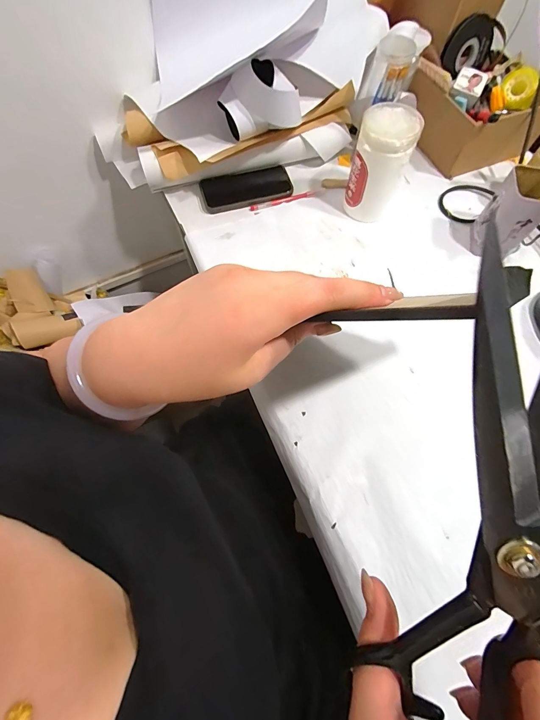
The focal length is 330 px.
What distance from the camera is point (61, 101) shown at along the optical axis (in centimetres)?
53.5

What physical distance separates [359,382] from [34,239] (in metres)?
0.79

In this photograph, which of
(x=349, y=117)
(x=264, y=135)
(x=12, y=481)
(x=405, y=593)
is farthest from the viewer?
(x=349, y=117)

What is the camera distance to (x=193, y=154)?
0.53 metres

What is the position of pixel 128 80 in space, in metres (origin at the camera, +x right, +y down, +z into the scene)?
(-0.235, -0.464, 0.547)

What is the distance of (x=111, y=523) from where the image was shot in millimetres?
225

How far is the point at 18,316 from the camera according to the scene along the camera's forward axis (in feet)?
2.56

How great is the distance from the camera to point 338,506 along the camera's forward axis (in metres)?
0.41

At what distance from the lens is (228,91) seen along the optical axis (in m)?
0.52

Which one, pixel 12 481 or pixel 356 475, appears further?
pixel 356 475

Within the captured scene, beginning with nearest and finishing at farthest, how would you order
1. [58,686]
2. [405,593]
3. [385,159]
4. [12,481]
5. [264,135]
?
1. [58,686]
2. [12,481]
3. [405,593]
4. [385,159]
5. [264,135]

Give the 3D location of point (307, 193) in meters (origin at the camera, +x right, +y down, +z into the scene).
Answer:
(0.070, -0.308, 0.609)

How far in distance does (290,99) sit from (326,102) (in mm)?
103

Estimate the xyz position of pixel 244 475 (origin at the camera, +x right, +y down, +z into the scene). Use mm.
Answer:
(-41, 185, 526)

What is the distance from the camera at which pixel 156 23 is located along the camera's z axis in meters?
0.58

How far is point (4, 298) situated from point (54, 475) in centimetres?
80.9

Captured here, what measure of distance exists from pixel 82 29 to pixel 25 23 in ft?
0.20

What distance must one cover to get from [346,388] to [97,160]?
683 millimetres

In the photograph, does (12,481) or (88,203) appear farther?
(88,203)

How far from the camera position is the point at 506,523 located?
12.0 centimetres

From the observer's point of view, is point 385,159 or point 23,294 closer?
point 385,159

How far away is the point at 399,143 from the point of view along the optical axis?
0.47 metres

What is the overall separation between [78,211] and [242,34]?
50.2 cm
